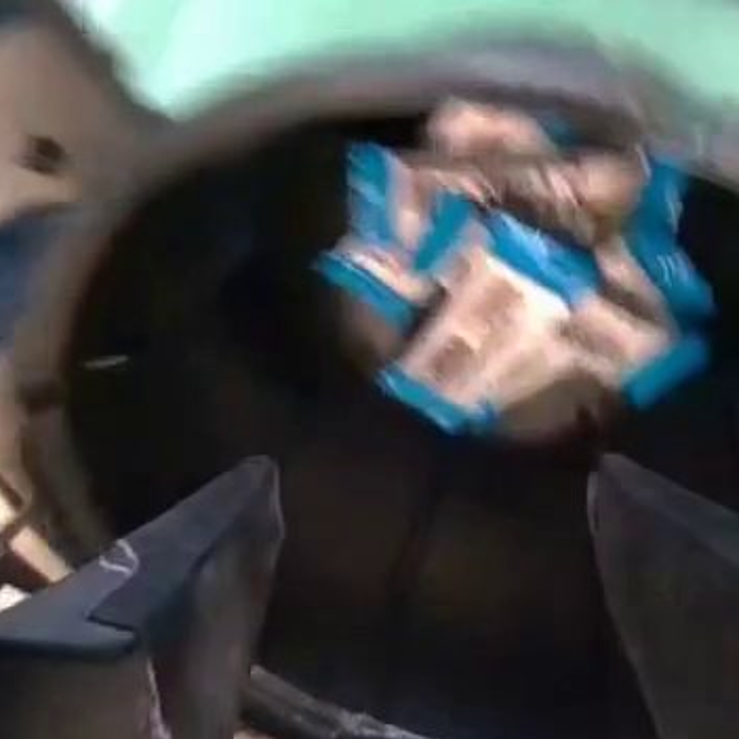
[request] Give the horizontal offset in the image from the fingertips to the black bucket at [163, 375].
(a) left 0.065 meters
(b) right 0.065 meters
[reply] (a) left 0.065 meters
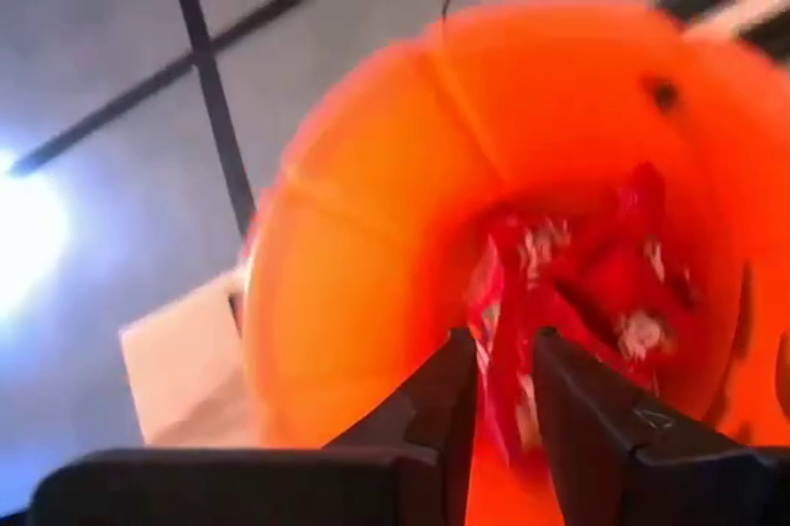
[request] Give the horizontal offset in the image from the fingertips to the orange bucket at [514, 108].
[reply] Right 0.008 meters.
